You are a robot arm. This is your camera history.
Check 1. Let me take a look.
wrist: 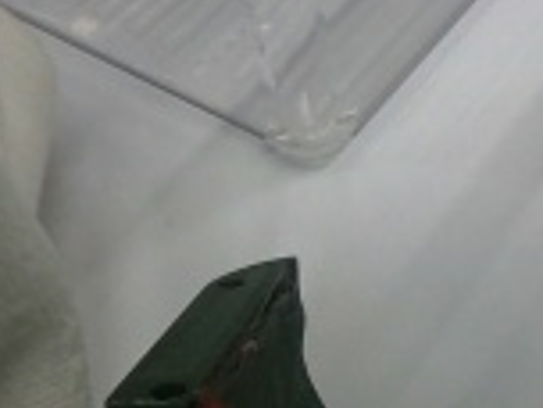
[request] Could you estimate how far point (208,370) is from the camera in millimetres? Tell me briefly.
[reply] About 76 millimeters.
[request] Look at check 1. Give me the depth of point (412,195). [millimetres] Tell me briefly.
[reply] The camera is 158 millimeters from point (412,195).
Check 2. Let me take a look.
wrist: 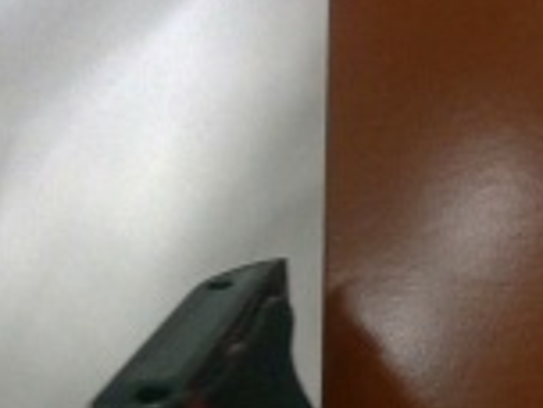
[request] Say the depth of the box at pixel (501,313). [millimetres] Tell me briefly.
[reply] Roughly 102 millimeters.
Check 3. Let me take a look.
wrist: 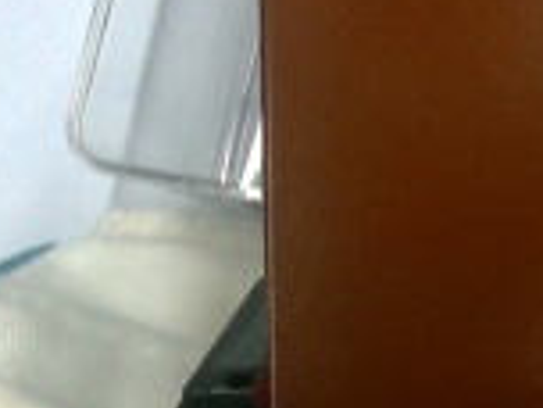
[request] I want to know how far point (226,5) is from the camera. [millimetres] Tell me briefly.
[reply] Point (226,5) sits about 273 millimeters away.
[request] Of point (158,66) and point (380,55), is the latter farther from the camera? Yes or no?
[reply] No.
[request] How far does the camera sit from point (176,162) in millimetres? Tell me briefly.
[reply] Somewhere near 272 millimeters.
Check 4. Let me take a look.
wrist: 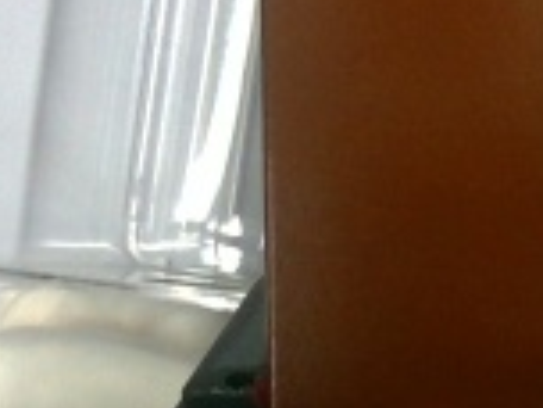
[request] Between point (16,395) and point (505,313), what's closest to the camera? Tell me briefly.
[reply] Point (505,313) is nearer.
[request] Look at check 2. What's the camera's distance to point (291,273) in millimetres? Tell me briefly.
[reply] Depth: 187 millimeters.
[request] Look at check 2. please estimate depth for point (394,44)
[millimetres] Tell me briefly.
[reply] Roughly 119 millimeters.
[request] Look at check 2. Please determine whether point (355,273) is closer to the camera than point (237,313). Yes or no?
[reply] No.
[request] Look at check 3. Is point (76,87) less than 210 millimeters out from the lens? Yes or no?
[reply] No.
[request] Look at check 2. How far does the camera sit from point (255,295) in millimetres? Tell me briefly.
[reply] 93 millimeters.
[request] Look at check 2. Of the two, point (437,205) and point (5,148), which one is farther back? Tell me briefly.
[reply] The farther one is point (5,148).
